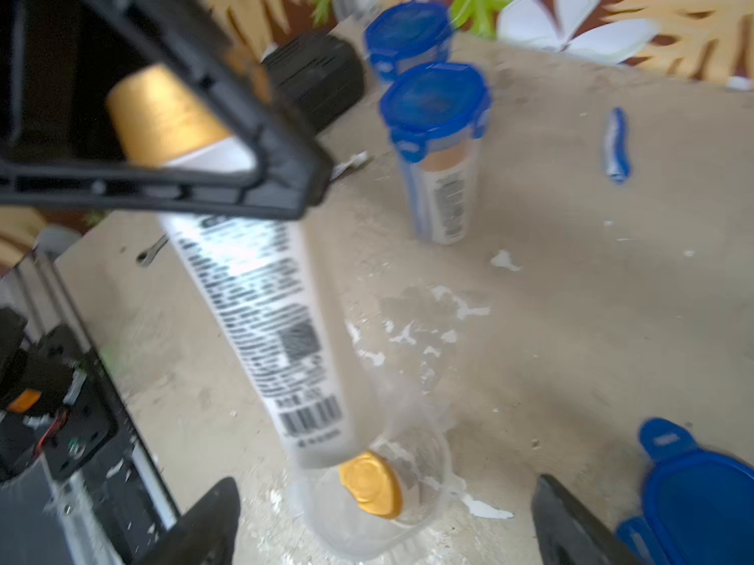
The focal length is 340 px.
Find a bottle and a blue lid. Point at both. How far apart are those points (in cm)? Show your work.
Bottle: pixel (252, 261), depth: about 9.5 cm
Blue lid: pixel (438, 99), depth: about 27.1 cm
Offset across the image: about 16.1 cm
Depth offset = 27.1 - 9.5 = 17.6 cm
Total distance = sqrt(offset across the image^2 + depth offset^2) = sqrt(16.1^2 + 17.6^2) = 23.9 cm
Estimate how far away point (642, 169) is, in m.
0.371
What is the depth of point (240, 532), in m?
0.296
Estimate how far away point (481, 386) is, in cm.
30.5
